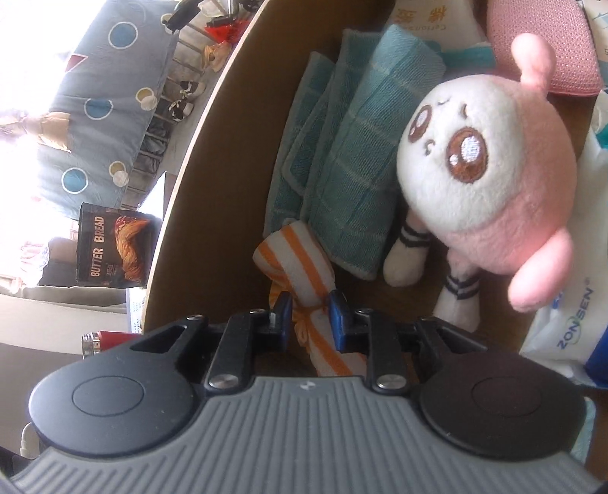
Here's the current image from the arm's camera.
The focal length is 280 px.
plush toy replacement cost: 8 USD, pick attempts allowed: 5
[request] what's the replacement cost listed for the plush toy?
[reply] 8 USD
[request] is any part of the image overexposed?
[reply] yes, the upper left corner
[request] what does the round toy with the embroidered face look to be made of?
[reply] soft plush fabric
[request] Looking at this photo, what's the depth of the orange-striped white cloth near (292, 255) (centimeters)? A rough figure will do. Use a full sentence.
[reply] The distance between the lens and the orange-striped white cloth near (292, 255) is 17cm.
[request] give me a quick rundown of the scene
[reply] A dark two-jaw gripper is over a brown container holding a pink and white plush toy, folded teal cloths, an orange-and-white striped cloth and some packaging. Outside it on the left are a dark box with bread pictured on it, a grey curtain with circle patterns, and a rack with shoes. The view is tilted sideways.
